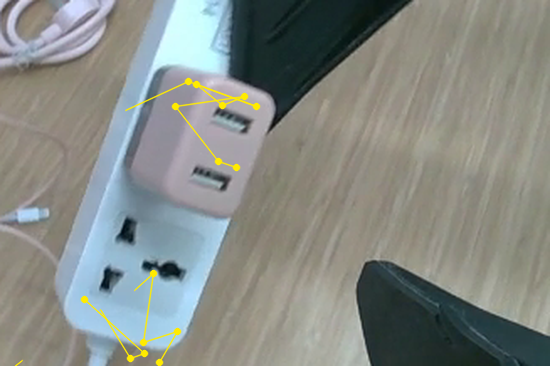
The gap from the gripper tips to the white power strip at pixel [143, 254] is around 84 millimeters.
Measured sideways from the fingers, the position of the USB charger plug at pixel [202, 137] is 10 millimeters right.
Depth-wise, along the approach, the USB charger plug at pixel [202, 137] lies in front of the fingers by 52 millimeters.
